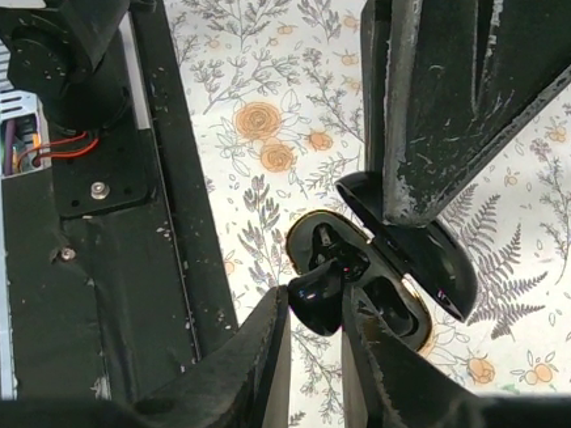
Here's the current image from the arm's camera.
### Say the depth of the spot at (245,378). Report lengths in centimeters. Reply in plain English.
I'd estimate 8.5 cm.

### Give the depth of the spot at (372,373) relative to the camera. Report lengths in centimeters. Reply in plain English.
It's about 8.7 cm away.

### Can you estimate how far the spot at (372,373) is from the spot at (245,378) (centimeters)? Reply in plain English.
My estimate is 2.0 cm.

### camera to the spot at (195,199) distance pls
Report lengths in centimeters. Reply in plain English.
Roughly 45.8 cm.

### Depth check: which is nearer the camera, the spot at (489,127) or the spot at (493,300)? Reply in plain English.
The spot at (489,127) is closer to the camera.

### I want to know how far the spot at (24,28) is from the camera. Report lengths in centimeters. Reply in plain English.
The spot at (24,28) sits about 36.5 cm away.

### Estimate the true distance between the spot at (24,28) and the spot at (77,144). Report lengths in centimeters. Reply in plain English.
11.8 cm or so.

